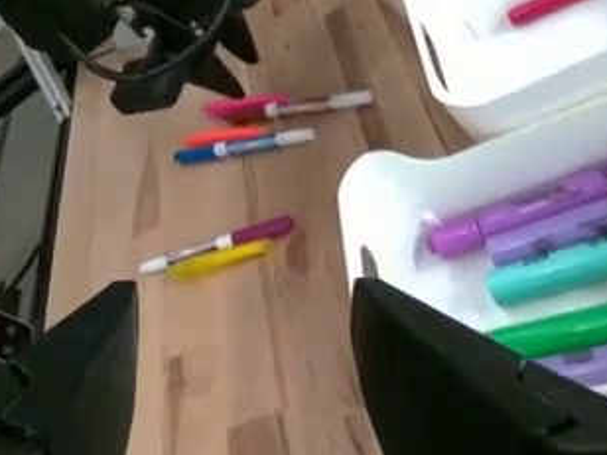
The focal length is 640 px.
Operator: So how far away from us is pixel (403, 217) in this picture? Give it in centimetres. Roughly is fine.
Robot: 36 centimetres
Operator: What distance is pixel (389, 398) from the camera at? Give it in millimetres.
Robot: 94 millimetres
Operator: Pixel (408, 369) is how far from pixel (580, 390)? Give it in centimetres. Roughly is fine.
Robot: 2 centimetres
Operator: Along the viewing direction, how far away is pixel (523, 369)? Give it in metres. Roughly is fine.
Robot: 0.08 metres
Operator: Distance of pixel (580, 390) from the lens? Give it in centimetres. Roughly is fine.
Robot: 7 centimetres
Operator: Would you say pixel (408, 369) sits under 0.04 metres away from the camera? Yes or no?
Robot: no
